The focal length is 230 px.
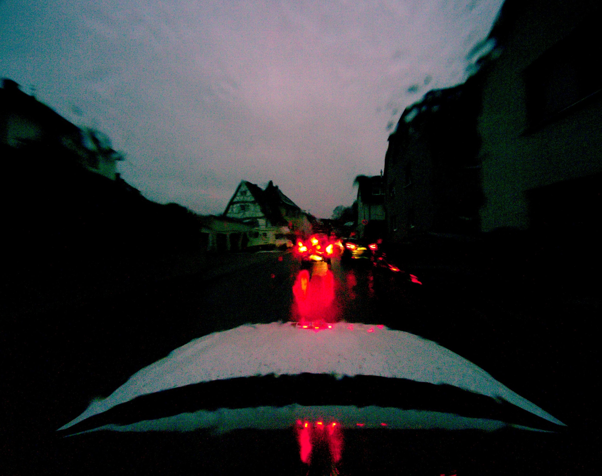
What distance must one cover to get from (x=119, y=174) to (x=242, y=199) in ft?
104

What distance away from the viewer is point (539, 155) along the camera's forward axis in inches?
193

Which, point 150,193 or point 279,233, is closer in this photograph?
point 150,193

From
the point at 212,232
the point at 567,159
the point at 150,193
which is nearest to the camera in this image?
the point at 567,159

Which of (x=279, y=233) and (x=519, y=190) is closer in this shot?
(x=519, y=190)

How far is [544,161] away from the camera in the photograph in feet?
15.7

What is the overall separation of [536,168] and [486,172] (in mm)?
1466

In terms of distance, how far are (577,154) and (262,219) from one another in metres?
33.8

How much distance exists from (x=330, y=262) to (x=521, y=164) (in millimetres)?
8100

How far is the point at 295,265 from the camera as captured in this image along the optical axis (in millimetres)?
11876

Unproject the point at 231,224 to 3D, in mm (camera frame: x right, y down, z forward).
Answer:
(-8937, -1440, 27433)

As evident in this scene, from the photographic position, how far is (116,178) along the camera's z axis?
567cm

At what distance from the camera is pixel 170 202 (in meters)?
8.48

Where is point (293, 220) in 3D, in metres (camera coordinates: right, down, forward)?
(-2.39, -3.31, 47.57)

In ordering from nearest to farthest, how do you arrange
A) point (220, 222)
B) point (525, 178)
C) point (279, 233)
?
point (525, 178) → point (220, 222) → point (279, 233)

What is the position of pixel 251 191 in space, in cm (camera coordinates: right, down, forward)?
(-867, -706, 3608)

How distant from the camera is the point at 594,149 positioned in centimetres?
393

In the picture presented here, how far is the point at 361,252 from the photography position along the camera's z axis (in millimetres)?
13140

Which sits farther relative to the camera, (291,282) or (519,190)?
(291,282)

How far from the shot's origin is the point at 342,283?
24.5ft

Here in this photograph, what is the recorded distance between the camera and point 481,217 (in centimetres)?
662

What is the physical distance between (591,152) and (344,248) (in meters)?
9.96

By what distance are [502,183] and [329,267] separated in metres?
7.56
